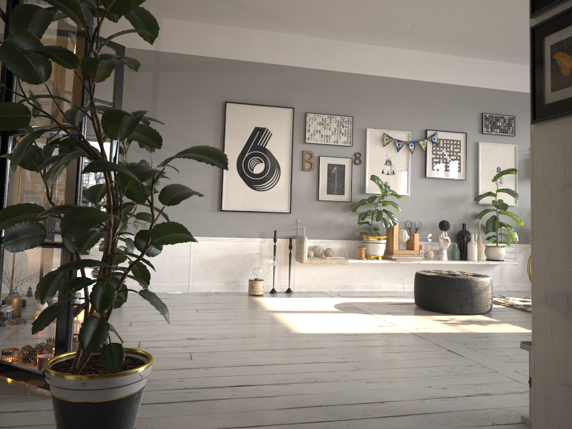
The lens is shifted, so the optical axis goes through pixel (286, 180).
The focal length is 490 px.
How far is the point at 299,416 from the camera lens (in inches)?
80.2

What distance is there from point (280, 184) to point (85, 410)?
4.19 meters

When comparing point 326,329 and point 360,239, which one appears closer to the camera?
point 326,329

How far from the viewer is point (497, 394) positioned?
239 cm

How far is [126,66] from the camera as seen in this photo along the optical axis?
5.35 m

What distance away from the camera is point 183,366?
2676 mm

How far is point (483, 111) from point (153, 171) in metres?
5.61

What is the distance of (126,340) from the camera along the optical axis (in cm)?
319

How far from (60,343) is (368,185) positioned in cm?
430

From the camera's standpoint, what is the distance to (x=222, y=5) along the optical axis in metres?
5.12

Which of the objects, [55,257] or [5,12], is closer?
[55,257]

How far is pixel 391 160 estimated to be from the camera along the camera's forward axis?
6.05m

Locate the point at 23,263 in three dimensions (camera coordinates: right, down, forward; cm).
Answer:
(-127, 40, 240)

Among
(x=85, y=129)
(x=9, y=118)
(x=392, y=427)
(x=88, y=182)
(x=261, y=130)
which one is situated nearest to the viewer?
(x=9, y=118)

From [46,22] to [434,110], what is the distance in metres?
5.24

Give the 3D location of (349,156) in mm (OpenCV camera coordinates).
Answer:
(761, -289, 5932)

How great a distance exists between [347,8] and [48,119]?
354cm

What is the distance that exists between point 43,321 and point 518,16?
523 centimetres

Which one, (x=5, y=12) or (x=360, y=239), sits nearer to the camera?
(x=5, y=12)

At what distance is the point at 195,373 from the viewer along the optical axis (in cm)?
257

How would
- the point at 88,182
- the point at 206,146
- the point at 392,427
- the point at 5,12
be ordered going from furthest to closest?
the point at 88,182 → the point at 5,12 → the point at 392,427 → the point at 206,146

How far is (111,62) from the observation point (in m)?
1.75

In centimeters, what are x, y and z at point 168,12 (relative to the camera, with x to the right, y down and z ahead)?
(-127, -181, 533)
